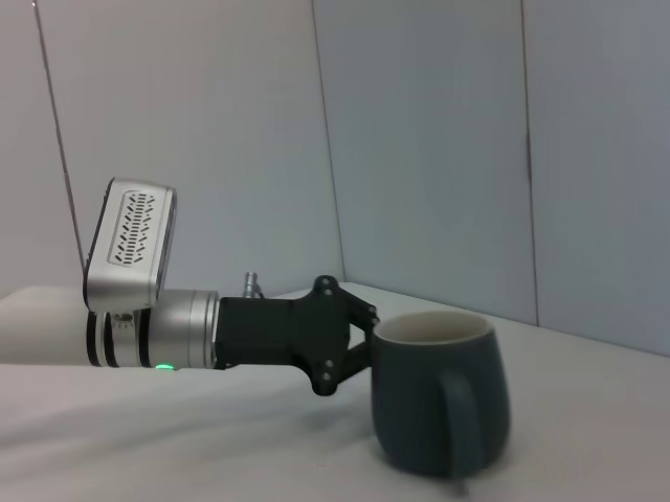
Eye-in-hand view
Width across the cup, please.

8.8 cm

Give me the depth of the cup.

38.7 cm

